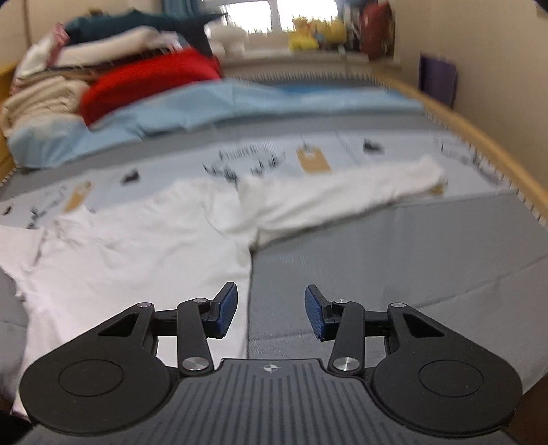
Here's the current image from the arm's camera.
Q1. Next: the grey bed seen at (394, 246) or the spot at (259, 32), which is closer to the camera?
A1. The grey bed seen at (394, 246)

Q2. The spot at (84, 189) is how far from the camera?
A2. 56.6 cm

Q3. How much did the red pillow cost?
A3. I can't tell from the photo.

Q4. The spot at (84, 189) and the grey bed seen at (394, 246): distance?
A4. 74.8 cm

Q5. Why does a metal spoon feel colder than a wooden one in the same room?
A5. Metal conducts heat away from your hand faster than wood does.

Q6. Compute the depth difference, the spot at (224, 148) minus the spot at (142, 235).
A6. 22.2 cm

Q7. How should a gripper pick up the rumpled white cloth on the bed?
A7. Pinch a raised fold and lift slowly.

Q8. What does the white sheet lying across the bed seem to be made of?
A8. Soft fabric, perhaps cotton.

